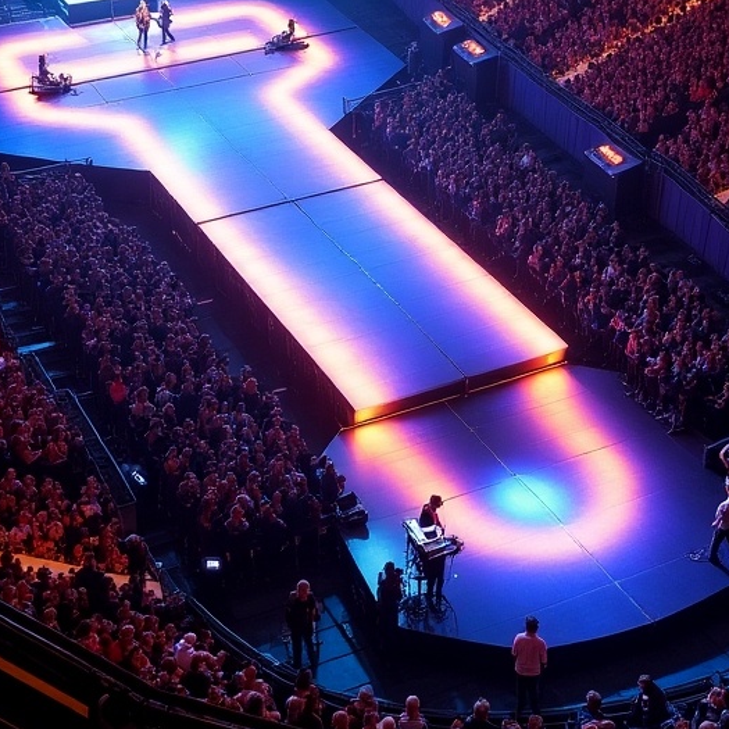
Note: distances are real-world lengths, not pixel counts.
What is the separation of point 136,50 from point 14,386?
16.4 m

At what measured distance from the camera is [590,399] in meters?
20.7

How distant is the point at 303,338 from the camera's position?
21456 mm

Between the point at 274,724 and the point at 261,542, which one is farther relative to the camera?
the point at 261,542

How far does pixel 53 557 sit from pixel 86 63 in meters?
18.6

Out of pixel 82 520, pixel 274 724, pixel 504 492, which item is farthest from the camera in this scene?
pixel 504 492

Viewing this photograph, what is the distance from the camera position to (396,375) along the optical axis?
818 inches

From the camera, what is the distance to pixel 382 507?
1864cm

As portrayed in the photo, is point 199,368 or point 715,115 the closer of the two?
point 199,368

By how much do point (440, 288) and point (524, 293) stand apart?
1423 millimetres

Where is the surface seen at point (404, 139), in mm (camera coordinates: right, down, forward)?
(795, -4426, 26135)

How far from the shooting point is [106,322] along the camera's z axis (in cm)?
1964

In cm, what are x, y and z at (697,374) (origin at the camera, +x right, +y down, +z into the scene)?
(473, 12, 1923)

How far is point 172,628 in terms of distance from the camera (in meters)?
14.7

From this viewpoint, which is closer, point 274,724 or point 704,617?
point 274,724

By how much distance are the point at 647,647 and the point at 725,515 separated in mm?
1900

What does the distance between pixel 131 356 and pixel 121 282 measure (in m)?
1.63

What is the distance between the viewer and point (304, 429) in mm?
20345

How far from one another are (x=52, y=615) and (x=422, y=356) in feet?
31.3

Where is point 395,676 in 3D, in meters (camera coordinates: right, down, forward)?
(0.36, 3.68, 16.31)

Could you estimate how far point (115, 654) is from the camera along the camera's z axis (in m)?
12.2

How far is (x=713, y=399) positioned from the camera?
19.2m

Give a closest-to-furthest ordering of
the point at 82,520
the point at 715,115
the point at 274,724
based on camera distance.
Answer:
the point at 274,724 < the point at 82,520 < the point at 715,115
